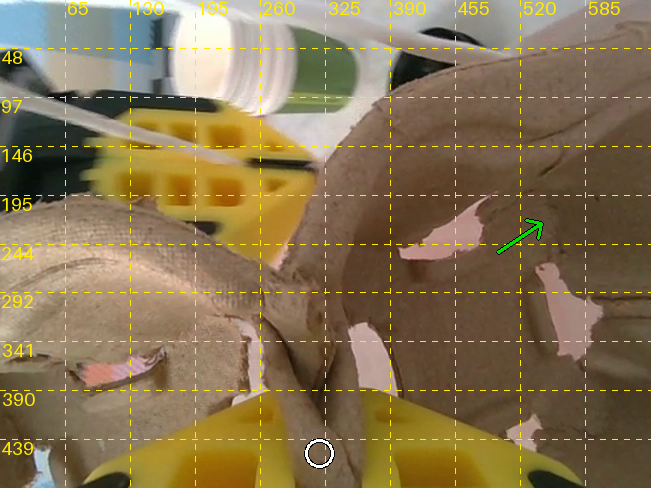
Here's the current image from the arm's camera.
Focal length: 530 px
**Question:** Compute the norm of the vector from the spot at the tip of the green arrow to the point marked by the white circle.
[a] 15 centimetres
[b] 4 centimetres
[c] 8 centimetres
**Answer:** c

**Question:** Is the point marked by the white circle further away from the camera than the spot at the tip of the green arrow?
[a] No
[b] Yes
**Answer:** a

